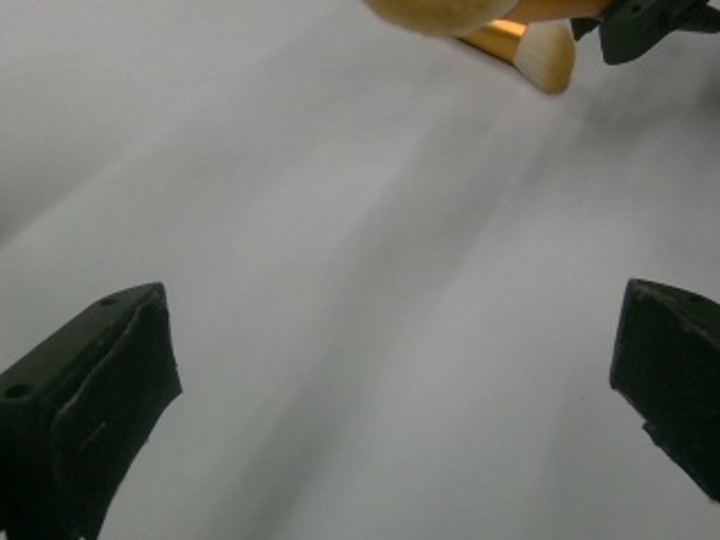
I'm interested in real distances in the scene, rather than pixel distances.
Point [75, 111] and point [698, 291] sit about 29.0 centimeters from each other.
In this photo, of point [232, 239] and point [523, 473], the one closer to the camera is point [523, 473].
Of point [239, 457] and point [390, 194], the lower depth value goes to point [239, 457].
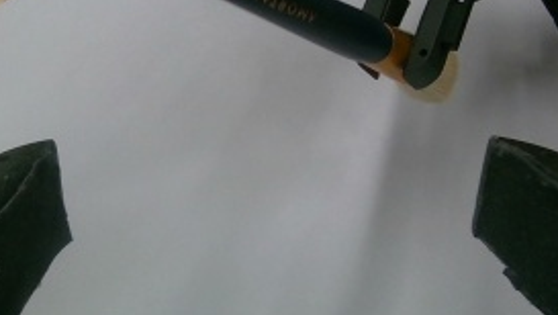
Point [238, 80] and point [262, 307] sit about 17.6 centimeters from each other.
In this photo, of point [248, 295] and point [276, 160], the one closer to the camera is point [248, 295].
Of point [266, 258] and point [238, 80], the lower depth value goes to point [266, 258].
